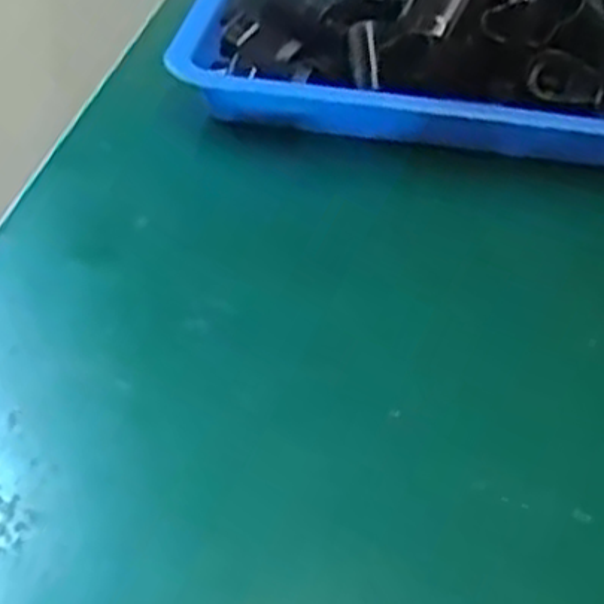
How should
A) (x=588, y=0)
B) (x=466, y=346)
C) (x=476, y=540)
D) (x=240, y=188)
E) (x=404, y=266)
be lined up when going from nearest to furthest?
(x=476, y=540) → (x=466, y=346) → (x=404, y=266) → (x=240, y=188) → (x=588, y=0)

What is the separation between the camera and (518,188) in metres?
0.526

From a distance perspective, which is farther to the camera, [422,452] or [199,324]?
[199,324]

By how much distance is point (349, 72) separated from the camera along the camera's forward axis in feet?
1.919

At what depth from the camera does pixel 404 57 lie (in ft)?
1.861

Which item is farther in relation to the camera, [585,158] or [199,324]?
[585,158]

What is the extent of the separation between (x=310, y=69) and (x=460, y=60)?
80 millimetres

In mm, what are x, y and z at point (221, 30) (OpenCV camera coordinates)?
(-46, -156, 612)

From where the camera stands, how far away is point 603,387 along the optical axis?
1.264ft

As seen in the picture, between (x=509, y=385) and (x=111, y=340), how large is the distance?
156 millimetres

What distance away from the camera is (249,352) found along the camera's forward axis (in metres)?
0.417

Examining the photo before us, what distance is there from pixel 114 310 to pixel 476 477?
16.5cm

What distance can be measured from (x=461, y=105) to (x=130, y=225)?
17.8 cm

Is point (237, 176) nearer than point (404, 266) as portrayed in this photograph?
No

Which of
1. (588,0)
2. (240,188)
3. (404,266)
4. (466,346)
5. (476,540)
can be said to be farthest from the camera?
(588,0)

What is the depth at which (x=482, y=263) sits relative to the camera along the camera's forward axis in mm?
452

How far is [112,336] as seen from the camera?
1.390 feet

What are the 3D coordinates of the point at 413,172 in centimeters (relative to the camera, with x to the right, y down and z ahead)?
(5.8, -6.7, 54.7)

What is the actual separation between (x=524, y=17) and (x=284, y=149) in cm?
14.1

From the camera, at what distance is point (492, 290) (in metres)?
0.434

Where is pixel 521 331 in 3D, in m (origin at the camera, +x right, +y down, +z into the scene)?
(0.085, 0.012, 0.409)

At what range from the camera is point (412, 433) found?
1.226ft
